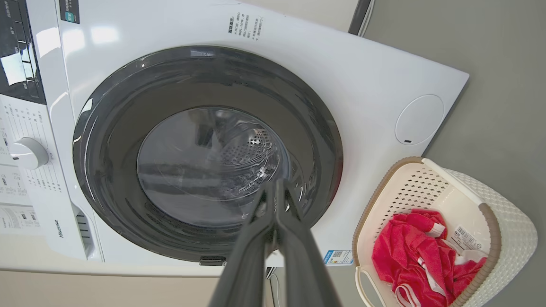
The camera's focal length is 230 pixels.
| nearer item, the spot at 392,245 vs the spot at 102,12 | The spot at 102,12 |
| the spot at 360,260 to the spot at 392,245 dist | 9 centimetres |
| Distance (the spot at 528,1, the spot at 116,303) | 206 centimetres |
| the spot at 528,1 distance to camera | 41 centimetres |
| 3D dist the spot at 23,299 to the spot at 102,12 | 170 centimetres |
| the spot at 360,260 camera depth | 55 centimetres |
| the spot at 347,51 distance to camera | 44 centimetres |
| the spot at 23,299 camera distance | 116 centimetres |
